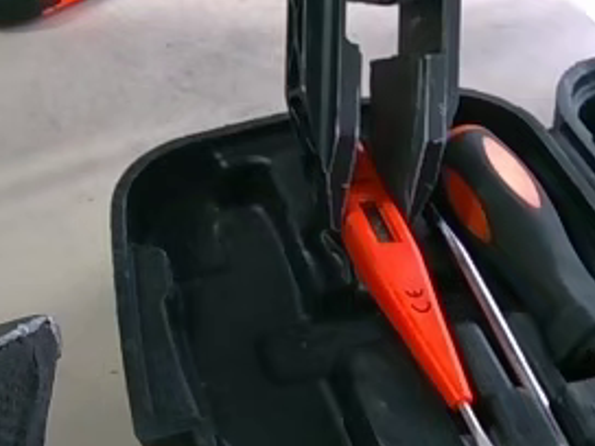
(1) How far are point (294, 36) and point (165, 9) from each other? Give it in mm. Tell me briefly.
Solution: Looks like 138 mm.
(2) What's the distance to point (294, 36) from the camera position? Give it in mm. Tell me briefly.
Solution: Estimated at 245 mm.
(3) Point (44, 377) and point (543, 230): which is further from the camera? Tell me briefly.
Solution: Point (543, 230).
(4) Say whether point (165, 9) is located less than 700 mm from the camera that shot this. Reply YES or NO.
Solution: YES
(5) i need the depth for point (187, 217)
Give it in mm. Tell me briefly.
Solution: About 262 mm from the camera.
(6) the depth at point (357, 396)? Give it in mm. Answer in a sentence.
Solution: That's 215 mm.
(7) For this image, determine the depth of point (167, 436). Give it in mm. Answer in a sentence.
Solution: Its depth is about 193 mm.
